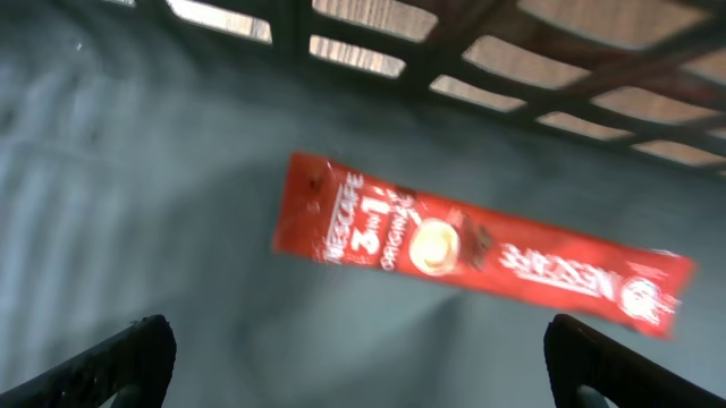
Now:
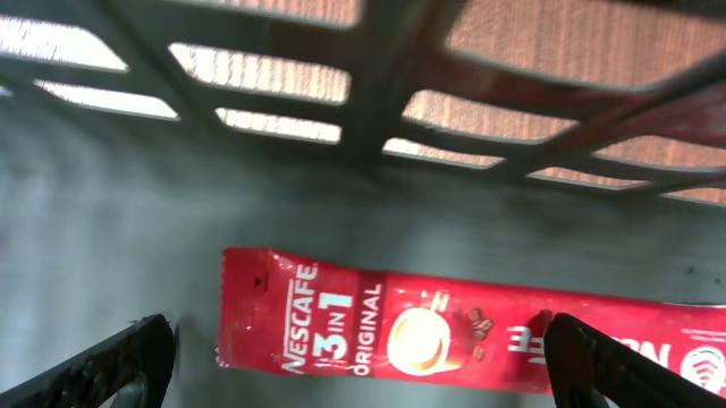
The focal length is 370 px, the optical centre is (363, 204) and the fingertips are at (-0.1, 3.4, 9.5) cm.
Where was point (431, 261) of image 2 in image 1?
[449, 188]
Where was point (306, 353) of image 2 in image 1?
[346, 246]
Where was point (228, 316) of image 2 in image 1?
[285, 209]
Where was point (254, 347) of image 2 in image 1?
[303, 237]
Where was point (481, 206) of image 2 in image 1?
[494, 146]
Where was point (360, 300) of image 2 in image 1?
[394, 208]
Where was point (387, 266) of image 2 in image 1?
[414, 189]
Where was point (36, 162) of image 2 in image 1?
[137, 69]
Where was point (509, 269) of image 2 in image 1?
[508, 201]
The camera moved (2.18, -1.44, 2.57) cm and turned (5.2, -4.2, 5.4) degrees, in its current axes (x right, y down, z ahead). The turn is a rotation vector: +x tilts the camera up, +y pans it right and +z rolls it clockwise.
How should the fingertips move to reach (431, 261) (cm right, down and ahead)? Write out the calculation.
Same point in image 1: (449, 188)
Lens distortion: small
Corrected for the turn = (449, 188) rotated by (-5.2, 4.2, -5.4) degrees = (478, 212)
Shift in y = 212 - 261 = -49 px
Pixels from centre = 212 - 204 = 8 px
Depth = (focal length * move down - pixels from centre * move ahead) / shift = (370 * (-1.44) - 8 * 2.57) / (-49) = (-532.8 - 20.56) / (-49) = -553.36 / (-49) = 11.3 cm
Right of the camera = (x - centre x) * depth / focal length = (431 - 363) * 11.3 / 370 = 2.1 cm
Down from the camera = (y - centre y) * depth / focal length = (261 - 204) * 11.3 / 370 = 1.7 cm
Offset = (right, down, depth) - fingertips = (2.1, 1.7, 11.3) - (-0.1, 3.4, 9.5) = (2.2, -1.7, 1.8) cm
Is that point where the fingertips would close? no
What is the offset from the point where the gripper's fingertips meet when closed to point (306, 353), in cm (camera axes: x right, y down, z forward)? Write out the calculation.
Same point in image 1: (346, 246)
Lens distortion: small
Corrected for the turn = (346, 246) rotated by (-5.2, 4.2, -5.4) degrees = (379, 281)
Shift in x = 379 - 306 = 73 px
Pixels from centre = 379 - 363 = 16 px
Depth = (focal length * move right - pixels from centre * move ahead) / shift = (370 * 2.18 - 16 * 2.57) / 73 = (806.6 - 41.12) / 73 = 765.48 / 73 = 10.5 cm
Right of the camera = (x - centre x) * depth / focal length = (306 - 363) * 10.5 / 370 = -1.6 cm
Down from the camera = (y - centre y) * depth / focal length = (353 - 204) * 10.5 / 370 = 4.2 cm
Offset = (right, down, depth) - fingertips = (-1.6, 4.2, 10.5) - (-0.1, 3.4, 9.5) = (-1.5, 0.8, 1.0) cm
Is that point where the fingertips would close? maybe
